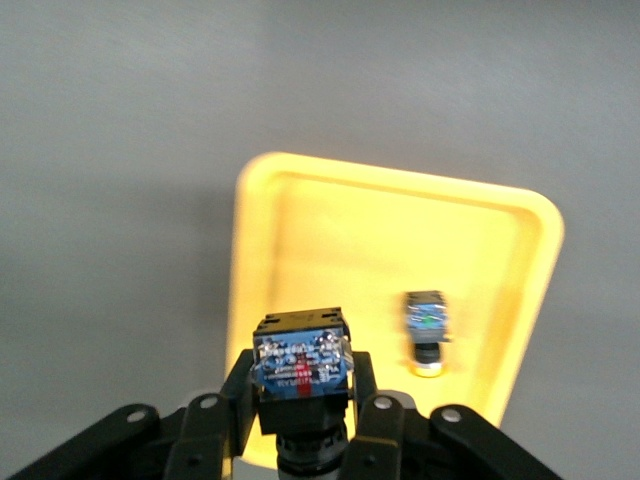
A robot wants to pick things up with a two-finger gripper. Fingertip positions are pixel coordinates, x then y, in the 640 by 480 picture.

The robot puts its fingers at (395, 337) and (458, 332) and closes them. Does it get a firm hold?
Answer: Yes

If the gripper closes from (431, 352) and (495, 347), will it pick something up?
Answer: No

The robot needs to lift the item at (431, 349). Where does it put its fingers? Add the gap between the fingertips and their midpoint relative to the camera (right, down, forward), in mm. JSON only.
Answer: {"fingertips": [[396, 330], [456, 326]], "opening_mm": 55, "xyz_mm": [98, 82, 366]}

